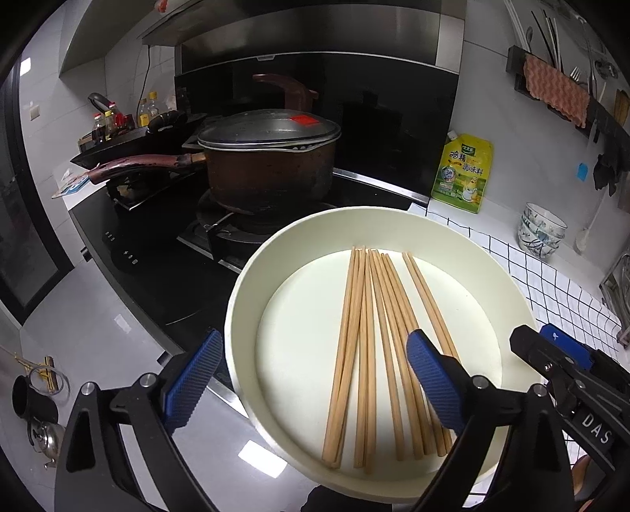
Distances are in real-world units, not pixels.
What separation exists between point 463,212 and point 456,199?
3.4cm

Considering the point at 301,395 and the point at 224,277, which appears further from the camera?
the point at 224,277

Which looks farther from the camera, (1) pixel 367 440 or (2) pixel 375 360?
(2) pixel 375 360

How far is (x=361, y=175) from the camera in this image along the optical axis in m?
0.525

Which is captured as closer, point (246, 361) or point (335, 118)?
point (246, 361)

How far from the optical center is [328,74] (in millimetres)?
404

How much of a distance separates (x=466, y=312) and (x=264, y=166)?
28.1 centimetres

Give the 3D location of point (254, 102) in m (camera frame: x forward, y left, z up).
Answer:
(0.523, 0.161, 0.431)

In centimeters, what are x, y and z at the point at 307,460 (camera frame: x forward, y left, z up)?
(11.5, 0.5, -12.3)

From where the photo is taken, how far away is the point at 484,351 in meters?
0.201

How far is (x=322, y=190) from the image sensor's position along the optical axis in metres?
0.309

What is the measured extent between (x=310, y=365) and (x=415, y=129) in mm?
463

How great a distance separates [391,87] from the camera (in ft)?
1.203

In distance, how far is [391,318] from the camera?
22.8 cm

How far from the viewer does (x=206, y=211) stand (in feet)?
1.010

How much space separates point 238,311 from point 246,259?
0.456 feet

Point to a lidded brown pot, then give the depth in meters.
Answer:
(267, 166), 0.241 meters

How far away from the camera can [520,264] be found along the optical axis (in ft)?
1.097
